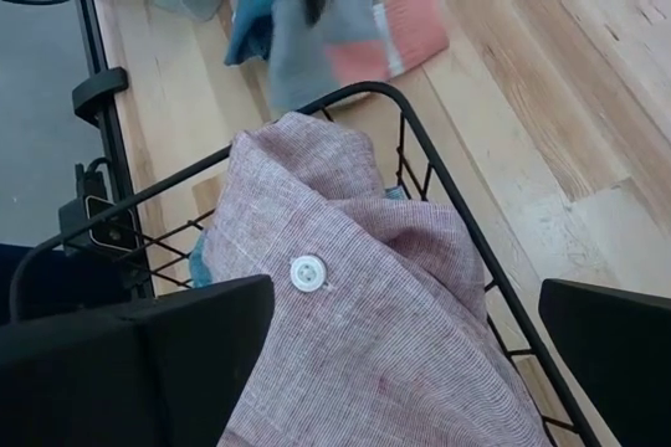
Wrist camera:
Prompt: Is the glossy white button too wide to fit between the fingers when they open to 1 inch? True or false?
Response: False.

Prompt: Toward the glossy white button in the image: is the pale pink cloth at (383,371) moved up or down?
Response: Up.

